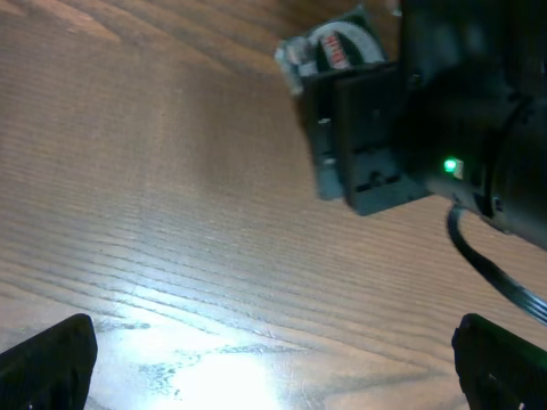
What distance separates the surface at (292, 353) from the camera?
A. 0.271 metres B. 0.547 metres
A
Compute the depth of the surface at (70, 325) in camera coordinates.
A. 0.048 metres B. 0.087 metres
B
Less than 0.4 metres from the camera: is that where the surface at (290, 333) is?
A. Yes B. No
A
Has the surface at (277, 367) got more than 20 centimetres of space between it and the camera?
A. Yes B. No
A
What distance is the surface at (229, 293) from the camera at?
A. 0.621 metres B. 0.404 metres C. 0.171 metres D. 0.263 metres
D
